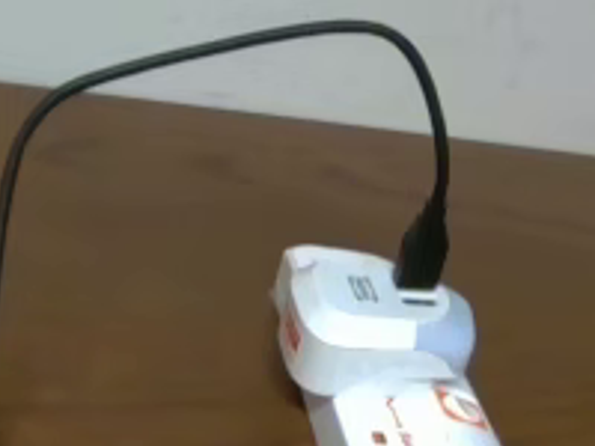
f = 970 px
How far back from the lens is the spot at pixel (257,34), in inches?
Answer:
23.2 in
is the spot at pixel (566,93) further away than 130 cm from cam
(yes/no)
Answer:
no
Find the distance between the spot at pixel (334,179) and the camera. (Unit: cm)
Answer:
55.8 cm
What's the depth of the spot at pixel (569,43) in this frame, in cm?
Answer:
64.3 cm
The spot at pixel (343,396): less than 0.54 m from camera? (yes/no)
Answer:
yes
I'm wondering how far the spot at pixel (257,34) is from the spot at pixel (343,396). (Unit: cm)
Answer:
30.7 cm
